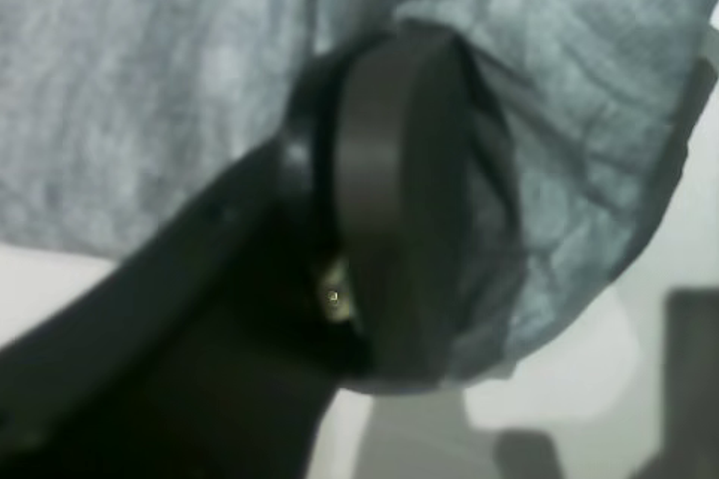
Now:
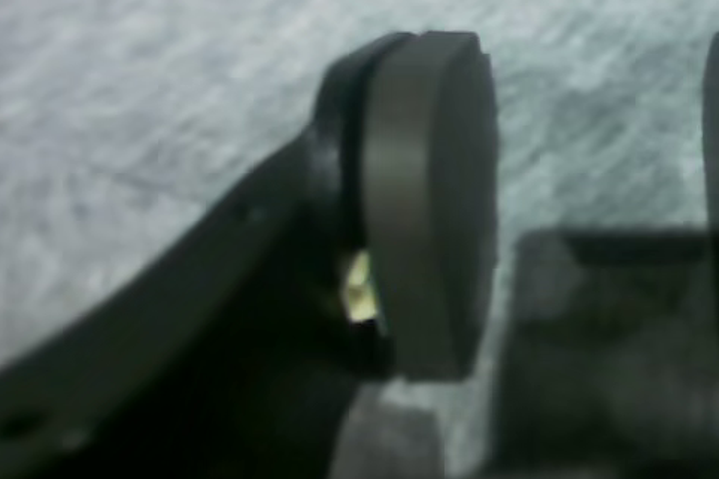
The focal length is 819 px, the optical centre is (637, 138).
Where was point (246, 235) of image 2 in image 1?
on the gripper
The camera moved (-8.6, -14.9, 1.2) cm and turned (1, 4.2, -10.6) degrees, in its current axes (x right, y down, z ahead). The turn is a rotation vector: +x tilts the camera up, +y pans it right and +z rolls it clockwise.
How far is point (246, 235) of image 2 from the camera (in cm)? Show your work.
In image 1: it moves with the camera, so can't triangulate
Estimated depth ~ 7.6 cm
